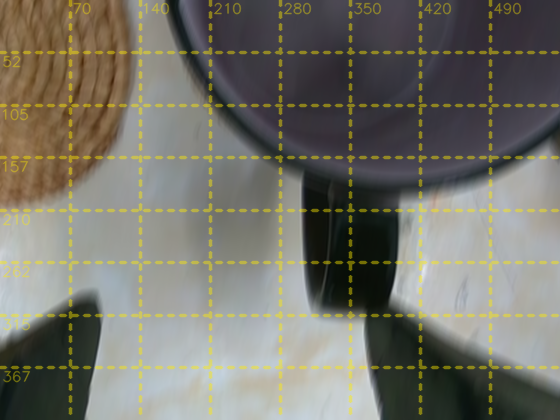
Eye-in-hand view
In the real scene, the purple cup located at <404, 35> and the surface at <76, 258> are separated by 0.135 metres, point to point.
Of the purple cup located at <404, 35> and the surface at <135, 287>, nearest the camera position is the purple cup located at <404, 35>.
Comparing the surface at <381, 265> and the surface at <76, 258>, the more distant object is the surface at <76, 258>.
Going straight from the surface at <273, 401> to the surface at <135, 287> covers 0.073 metres.
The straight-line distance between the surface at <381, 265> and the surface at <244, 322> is 0.101 metres.
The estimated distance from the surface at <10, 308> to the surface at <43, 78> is 0.087 metres.
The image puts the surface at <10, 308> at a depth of 0.197 metres.
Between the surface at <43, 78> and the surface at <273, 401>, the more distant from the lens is the surface at <273, 401>.
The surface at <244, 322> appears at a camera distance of 0.208 metres.
